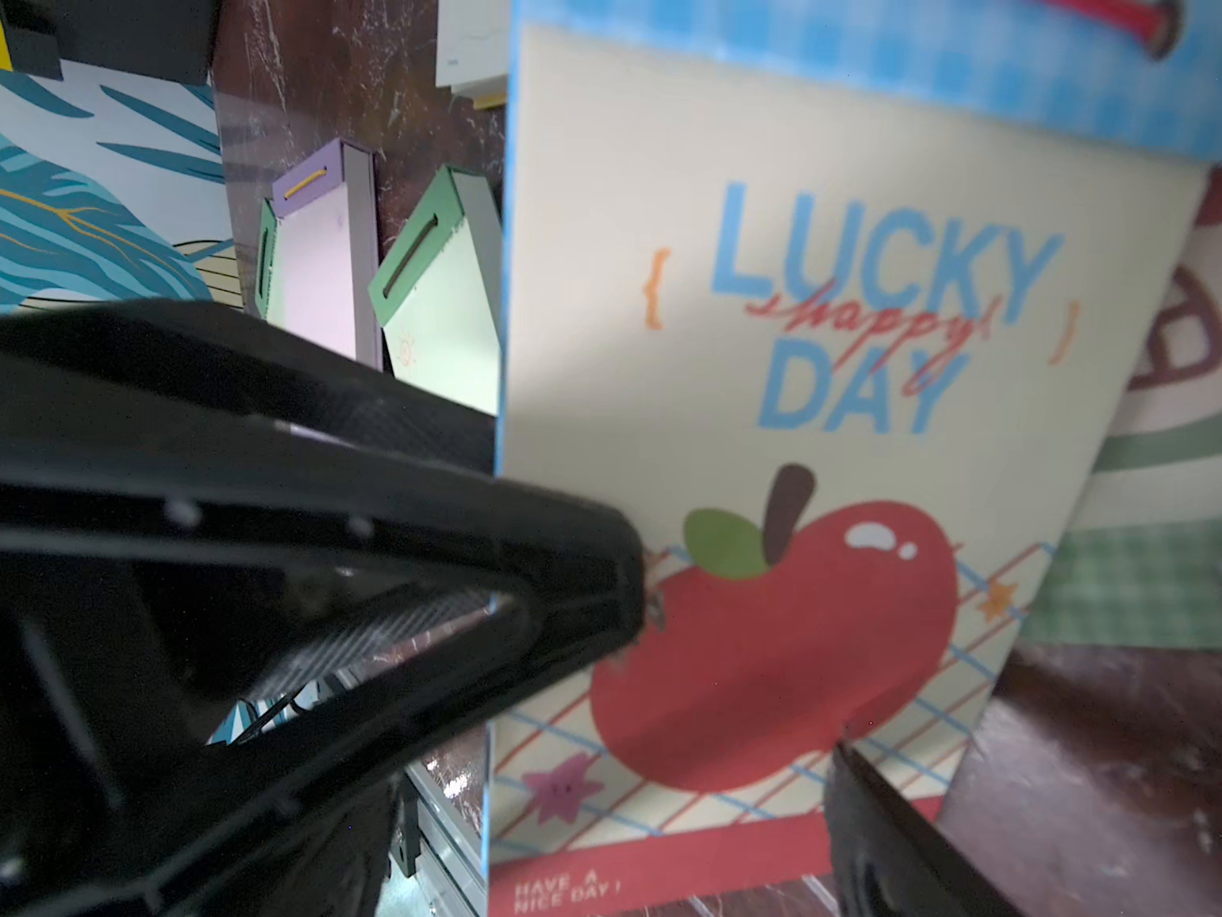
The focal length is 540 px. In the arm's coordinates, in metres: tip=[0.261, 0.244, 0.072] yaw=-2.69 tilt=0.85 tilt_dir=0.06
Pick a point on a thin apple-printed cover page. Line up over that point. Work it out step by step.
Thin apple-printed cover page: at (834, 292)
Where the gripper would land: (605, 773)
Error right in the picture ≈ 0.031 m
Error up in the picture ≈ 0.075 m
Picture right, in the arm's axes = (cos(yaw), sin(yaw)) = (cos(-2.69), sin(-2.69)) = (-0.900, -0.436)
Picture up, in the arm's axes = (-sin(yaw), cos(yaw)) = (0.436, -0.900)
Move = error right × picture right + error up × picture up = 0.031 × (-0.900, -0.436) + 0.075 × (0.436, -0.900) = (0.005, -0.081) m
New position = tip + move = (0.261, 0.244) + (0.005, -0.081) = (0.266, 0.163) m
Distance to move = √(0.005² + (-0.081)²) = 0.081 m
Lined up before moving (within 0.02 m)? 0.081 ≥ 0.02, so no
